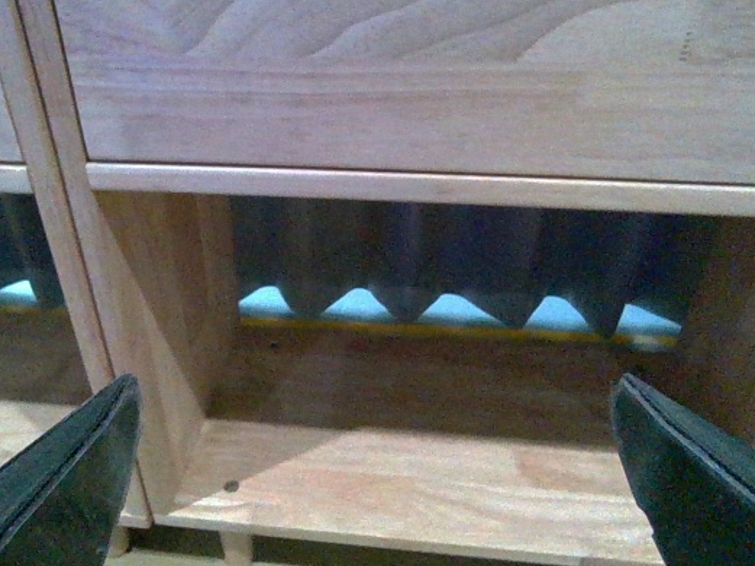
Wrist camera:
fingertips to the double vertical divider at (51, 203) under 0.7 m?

Yes

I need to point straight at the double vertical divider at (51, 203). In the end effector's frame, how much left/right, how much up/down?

Left by 0.185 m / down by 0.080 m

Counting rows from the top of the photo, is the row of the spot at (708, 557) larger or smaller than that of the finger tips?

Larger

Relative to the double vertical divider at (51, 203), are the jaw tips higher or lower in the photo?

Lower

